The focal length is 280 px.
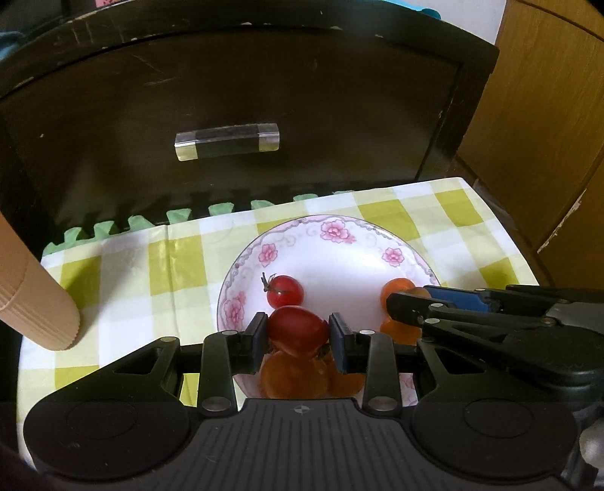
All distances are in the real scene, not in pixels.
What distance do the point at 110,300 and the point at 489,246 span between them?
1.364ft

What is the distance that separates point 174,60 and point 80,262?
0.215 metres

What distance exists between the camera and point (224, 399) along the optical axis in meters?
0.063

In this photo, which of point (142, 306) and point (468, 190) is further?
point (468, 190)

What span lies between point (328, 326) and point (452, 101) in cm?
26.7

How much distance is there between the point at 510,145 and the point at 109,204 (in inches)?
34.92

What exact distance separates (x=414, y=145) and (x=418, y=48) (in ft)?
0.389

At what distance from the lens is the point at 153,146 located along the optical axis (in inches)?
8.44

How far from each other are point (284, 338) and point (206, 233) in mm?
164

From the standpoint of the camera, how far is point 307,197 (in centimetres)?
30.6

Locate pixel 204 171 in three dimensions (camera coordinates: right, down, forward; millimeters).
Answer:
(-94, -81, 253)

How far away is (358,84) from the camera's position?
214 mm

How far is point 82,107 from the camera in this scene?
15.7cm

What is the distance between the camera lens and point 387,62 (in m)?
0.199

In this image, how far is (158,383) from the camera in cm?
6.4

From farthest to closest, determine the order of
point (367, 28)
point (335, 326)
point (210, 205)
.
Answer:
point (210, 205), point (367, 28), point (335, 326)

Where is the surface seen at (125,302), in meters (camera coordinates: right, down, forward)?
(-0.158, 0.042, 0.216)

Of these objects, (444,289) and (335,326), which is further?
(444,289)

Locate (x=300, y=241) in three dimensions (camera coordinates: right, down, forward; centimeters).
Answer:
(-0.1, -1.2, 24.9)

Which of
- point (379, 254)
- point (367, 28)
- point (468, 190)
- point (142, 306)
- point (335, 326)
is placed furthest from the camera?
point (468, 190)

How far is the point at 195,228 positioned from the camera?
26.8 cm

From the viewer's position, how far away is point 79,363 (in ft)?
0.574

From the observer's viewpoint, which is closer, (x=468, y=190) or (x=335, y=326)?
(x=335, y=326)
